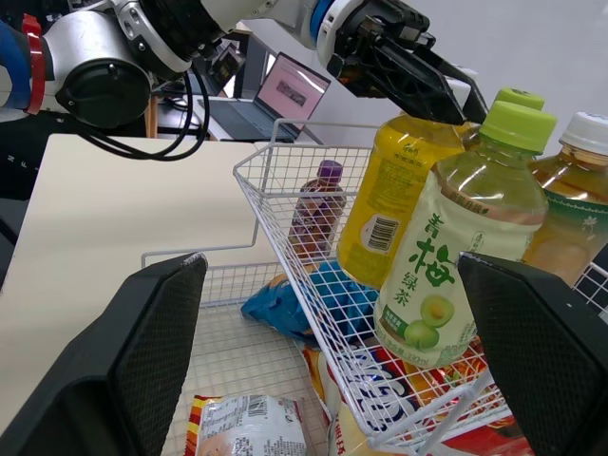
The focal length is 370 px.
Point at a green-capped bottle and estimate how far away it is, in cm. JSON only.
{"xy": [482, 203], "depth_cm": 16.8}
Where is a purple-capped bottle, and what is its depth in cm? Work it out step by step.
Position in the image: (317, 214)
Opposite edges: (296, 204), (340, 218)
Size in the image = √((340 - 296)² + (218 - 204)²) = 46 px
True size ≈ 5.6 cm
Depth = focal length × true size / size in the image = 370 × 5.6 / 46 = 45.0 cm
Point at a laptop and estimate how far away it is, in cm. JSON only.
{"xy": [290, 94], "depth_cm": 125.5}
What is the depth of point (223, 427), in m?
0.28
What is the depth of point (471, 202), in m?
0.17
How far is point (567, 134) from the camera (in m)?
0.20
